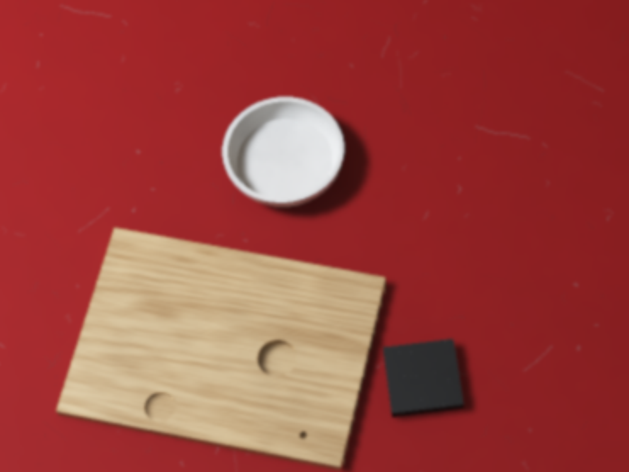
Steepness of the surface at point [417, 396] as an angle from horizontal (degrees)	0 deg
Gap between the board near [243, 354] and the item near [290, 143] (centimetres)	4 cm
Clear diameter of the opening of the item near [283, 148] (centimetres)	8 cm
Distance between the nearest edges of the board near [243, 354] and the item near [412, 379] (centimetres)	1 cm
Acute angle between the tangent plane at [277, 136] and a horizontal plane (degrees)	0 deg
